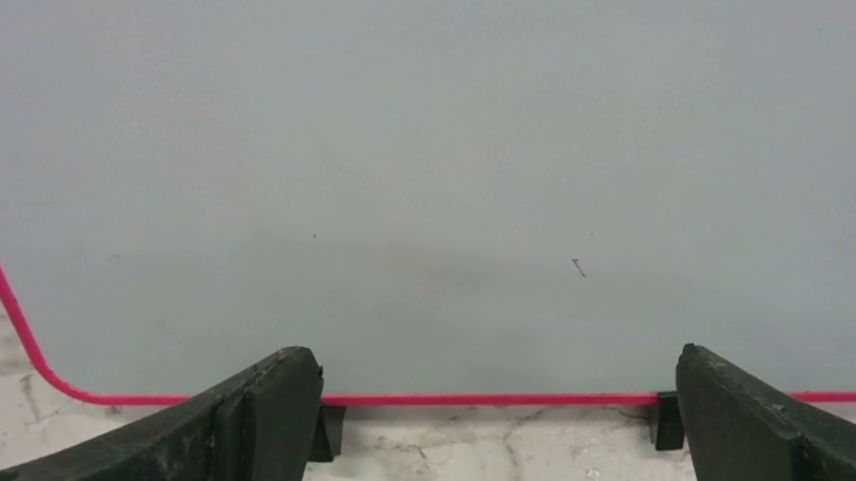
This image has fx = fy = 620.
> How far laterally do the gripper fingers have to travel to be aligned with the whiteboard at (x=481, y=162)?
Left by 0.3 in.
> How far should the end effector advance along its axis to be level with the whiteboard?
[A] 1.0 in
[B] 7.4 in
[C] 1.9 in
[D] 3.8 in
D
